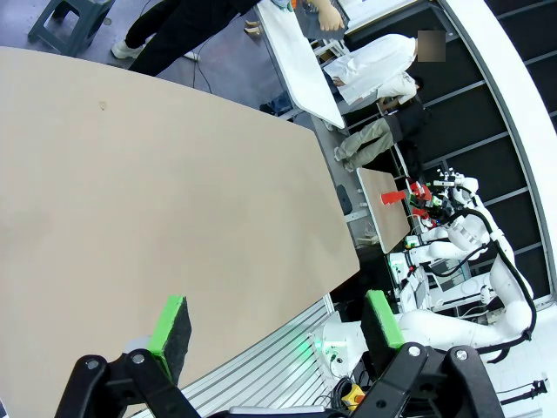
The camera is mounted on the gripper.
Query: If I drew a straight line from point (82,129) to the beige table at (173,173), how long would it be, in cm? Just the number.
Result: 19.6
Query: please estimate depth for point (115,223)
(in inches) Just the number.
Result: 17.3
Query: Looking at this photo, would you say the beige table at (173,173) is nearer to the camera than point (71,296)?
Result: no
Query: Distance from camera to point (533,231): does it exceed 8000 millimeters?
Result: no
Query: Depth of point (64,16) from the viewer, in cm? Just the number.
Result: 121.4
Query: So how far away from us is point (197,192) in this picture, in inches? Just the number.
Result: 24.0
